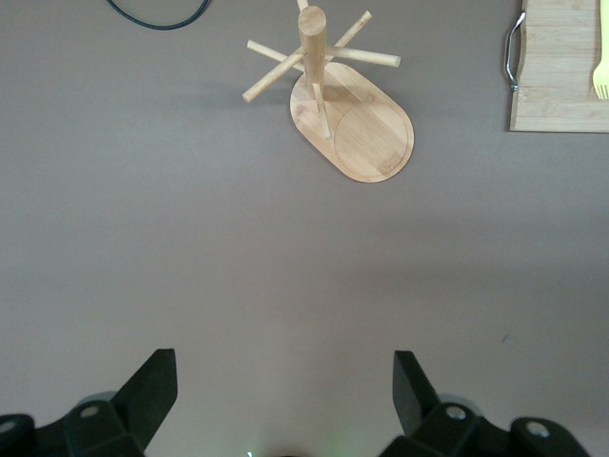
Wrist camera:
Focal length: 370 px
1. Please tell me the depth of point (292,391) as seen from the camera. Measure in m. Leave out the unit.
0.678
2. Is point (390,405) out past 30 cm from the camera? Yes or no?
Yes
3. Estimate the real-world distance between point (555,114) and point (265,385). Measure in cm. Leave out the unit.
66.8
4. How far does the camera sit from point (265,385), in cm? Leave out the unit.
67.7
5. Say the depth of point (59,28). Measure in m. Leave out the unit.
0.590
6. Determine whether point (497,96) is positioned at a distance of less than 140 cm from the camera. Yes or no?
Yes
